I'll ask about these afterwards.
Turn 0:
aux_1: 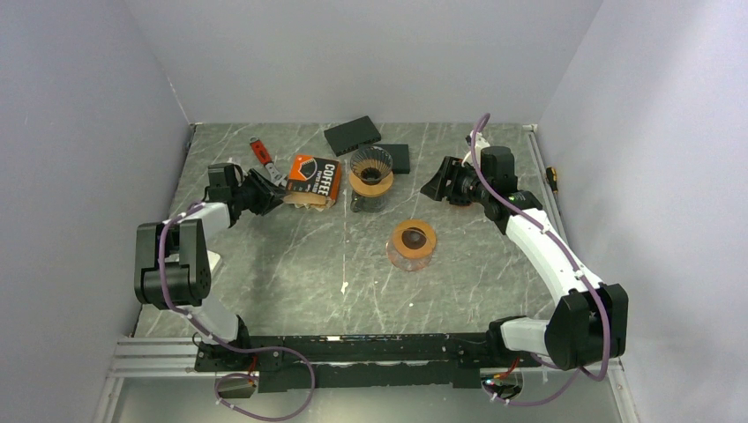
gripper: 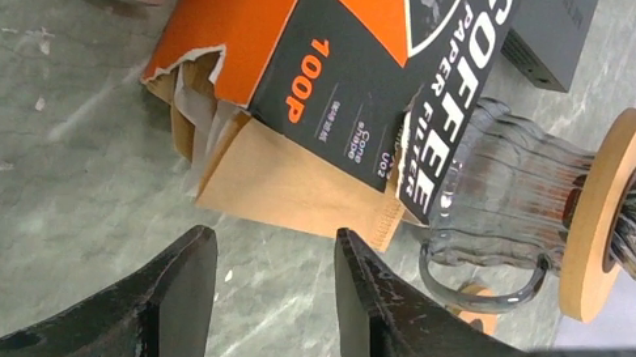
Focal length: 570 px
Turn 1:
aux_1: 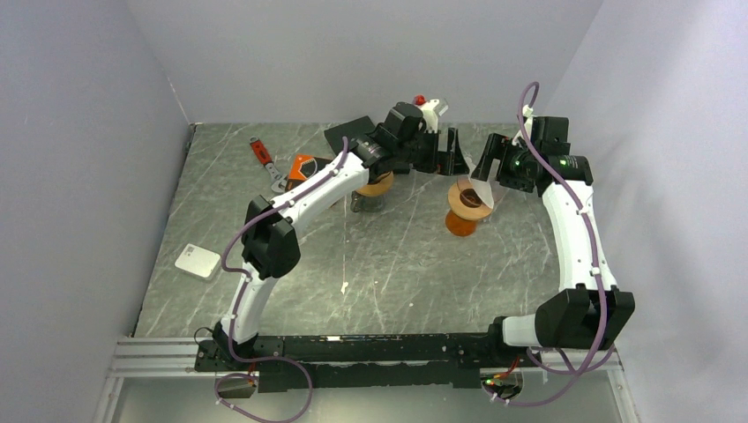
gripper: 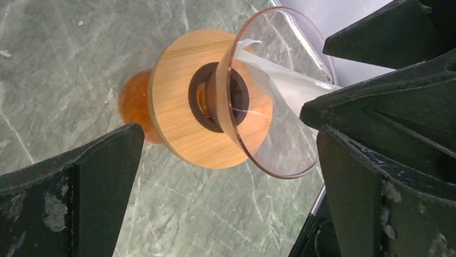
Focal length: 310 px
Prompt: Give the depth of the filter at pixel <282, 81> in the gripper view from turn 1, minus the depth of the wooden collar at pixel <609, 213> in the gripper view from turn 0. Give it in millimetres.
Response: -94 mm

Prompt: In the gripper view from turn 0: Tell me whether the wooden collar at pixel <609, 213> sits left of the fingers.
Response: nope

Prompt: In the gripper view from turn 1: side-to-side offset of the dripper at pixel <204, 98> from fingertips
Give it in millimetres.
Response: 25 mm to the left

